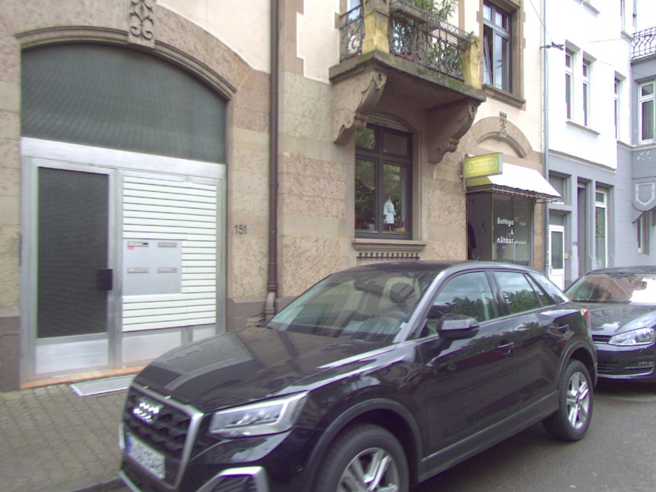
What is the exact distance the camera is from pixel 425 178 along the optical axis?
30.1 ft

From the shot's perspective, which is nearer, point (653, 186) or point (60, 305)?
point (60, 305)

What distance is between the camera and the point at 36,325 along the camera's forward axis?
18.0 feet

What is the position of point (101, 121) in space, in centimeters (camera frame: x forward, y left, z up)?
(599, 272, 144)

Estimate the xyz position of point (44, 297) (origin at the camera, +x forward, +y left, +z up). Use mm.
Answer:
(5549, 3167, -556)

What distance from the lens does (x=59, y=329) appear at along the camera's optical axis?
5.67 metres

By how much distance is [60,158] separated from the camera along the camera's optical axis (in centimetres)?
571

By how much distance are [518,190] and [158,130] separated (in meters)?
7.55

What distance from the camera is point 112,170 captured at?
6.05 meters

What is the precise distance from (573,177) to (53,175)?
12804 mm

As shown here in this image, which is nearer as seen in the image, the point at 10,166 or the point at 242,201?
the point at 10,166

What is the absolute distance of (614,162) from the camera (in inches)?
606

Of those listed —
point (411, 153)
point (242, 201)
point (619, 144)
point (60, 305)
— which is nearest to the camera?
point (60, 305)

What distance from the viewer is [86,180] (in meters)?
5.88

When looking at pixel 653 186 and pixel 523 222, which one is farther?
pixel 653 186

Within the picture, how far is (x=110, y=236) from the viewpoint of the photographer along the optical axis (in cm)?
588

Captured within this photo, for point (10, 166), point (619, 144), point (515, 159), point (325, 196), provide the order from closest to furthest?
point (10, 166)
point (325, 196)
point (515, 159)
point (619, 144)

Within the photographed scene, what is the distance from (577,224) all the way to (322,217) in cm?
935

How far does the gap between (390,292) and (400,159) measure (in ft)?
16.0

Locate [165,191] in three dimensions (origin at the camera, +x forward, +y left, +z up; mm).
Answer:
(6434, 2114, 675)

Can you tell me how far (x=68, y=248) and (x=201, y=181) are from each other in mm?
1863

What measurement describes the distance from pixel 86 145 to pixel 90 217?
82 cm

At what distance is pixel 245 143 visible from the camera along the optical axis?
7.06 m
